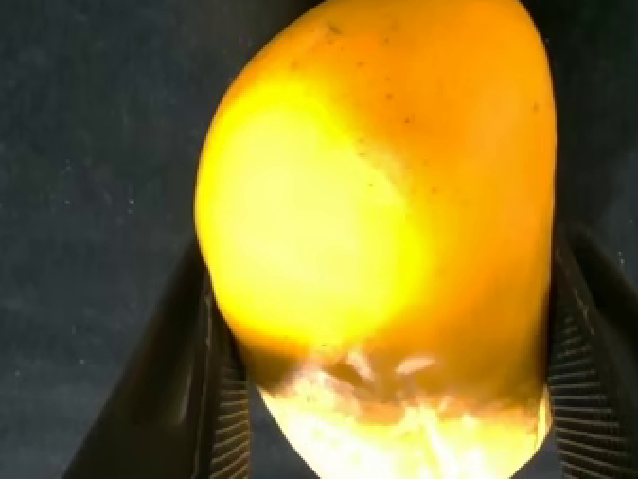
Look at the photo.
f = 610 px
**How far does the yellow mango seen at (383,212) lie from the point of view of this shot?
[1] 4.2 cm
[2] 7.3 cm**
2

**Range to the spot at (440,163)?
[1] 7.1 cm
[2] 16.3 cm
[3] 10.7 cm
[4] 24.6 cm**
1

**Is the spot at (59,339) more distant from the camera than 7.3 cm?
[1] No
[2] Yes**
2

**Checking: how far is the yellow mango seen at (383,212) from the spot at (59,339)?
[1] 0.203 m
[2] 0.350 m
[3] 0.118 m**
3

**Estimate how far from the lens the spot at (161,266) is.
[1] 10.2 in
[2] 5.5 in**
2

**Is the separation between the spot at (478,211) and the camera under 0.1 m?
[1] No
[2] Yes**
2

